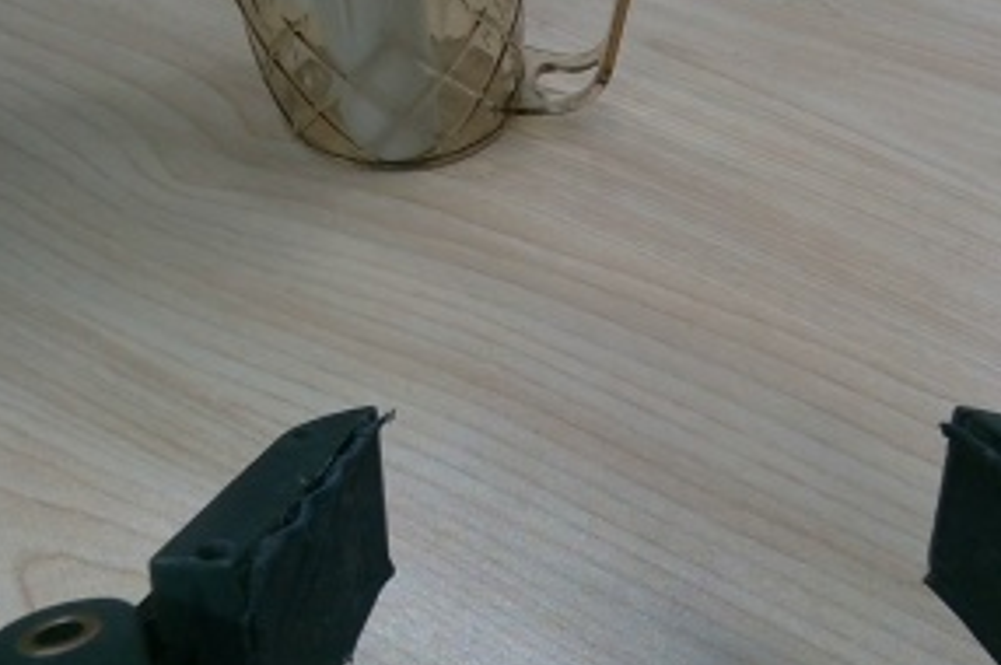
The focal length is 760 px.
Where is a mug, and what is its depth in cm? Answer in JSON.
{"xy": [400, 68], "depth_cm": 18.4}
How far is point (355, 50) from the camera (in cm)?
17.9
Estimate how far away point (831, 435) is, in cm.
16.4
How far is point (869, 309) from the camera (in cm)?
18.6
